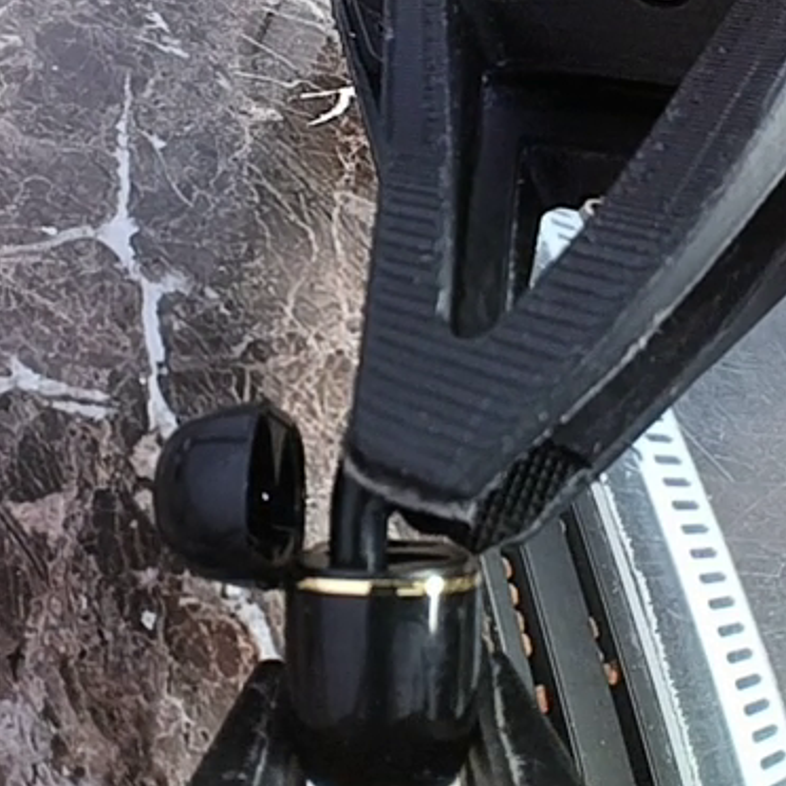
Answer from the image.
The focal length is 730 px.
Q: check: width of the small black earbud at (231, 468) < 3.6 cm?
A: yes
